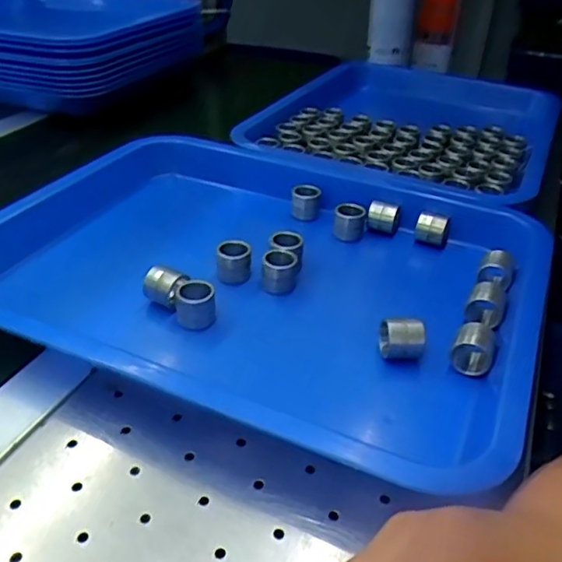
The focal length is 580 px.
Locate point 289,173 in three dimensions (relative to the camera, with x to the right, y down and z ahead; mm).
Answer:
(7, -97, 529)

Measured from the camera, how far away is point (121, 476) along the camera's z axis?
291 mm

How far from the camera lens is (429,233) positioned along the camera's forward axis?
48.2 cm

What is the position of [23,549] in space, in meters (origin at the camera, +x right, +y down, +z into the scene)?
(-0.115, 0.119, 0.260)

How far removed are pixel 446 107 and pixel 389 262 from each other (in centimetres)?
43.5

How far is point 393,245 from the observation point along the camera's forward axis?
0.494m

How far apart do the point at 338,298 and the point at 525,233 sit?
0.158 metres

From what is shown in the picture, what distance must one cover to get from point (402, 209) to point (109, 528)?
0.339m

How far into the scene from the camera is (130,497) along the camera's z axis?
28.2 cm

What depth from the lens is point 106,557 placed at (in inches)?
10.14

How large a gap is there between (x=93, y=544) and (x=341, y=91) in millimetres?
751

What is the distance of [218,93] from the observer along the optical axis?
1.018 m

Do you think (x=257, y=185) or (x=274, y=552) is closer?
(x=274, y=552)

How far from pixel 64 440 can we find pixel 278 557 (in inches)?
5.07

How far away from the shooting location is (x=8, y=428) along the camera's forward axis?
315mm

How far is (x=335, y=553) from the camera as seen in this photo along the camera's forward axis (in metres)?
0.261

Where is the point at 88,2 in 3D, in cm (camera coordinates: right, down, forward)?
(-30.6, -44.2, 92.6)

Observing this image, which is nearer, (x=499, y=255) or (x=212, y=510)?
(x=212, y=510)

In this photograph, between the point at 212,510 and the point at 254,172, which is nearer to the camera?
the point at 212,510

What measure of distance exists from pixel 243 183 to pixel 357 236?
13.4cm

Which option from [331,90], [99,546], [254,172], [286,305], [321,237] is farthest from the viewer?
[331,90]

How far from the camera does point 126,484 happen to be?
0.944 ft

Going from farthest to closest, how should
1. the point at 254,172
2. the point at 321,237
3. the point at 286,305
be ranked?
1. the point at 254,172
2. the point at 321,237
3. the point at 286,305
